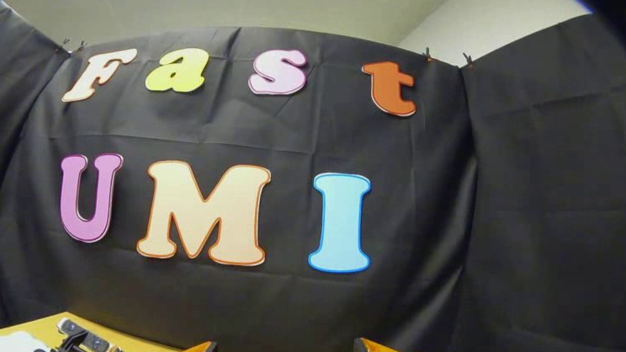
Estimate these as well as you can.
Q1. quick q: pixel (84, 190) farther from cam than pixel (195, 63)? Format: JSON
A1. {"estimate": false}

Q2. Report the depth value at pixel (308, 94). [centimetres] Format: JSON
A2. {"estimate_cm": 85.9}

Q3. Quick one: depth of pixel (152, 174) in centimetres? Format: JSON
A3. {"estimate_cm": 68.2}

Q4. Depth to pixel (485, 322), please. [centimetres] Format: JSON
A4. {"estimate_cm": 58.2}

